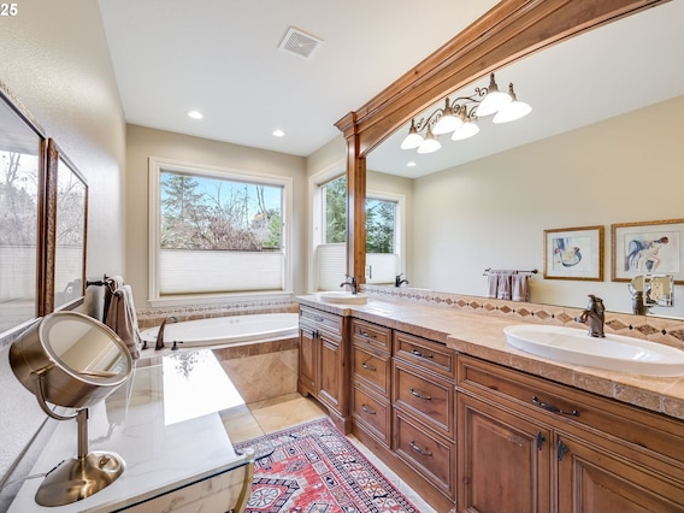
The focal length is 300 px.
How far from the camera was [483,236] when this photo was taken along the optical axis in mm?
1870

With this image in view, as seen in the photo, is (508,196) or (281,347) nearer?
(508,196)

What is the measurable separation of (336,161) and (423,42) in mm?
1596

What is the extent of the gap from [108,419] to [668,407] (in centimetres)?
168

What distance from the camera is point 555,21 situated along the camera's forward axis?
4.79 feet

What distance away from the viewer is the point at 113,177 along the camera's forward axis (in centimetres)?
236

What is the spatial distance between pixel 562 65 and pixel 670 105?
54cm

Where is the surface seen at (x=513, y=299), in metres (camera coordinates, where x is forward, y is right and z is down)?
(1.71, 0.99, 0.24)

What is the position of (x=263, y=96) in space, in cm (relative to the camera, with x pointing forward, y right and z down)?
(264, -68, -139)

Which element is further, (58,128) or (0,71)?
(58,128)

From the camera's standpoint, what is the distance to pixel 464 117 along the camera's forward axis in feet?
6.55

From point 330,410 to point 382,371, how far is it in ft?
2.42

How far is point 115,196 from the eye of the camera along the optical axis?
2.45 meters

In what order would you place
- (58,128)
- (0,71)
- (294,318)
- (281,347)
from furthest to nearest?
(294,318), (281,347), (58,128), (0,71)

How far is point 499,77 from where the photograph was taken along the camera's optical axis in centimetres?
177

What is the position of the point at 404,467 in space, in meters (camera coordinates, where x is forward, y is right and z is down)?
(1.70, 0.35, 1.19)

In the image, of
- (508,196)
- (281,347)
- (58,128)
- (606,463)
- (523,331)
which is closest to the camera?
(606,463)

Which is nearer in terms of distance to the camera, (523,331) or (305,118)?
(523,331)

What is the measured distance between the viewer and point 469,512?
4.27 ft

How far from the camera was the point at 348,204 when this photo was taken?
9.88ft

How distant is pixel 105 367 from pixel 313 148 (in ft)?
11.4

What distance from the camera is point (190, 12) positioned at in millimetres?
1747

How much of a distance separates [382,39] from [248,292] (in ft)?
9.98
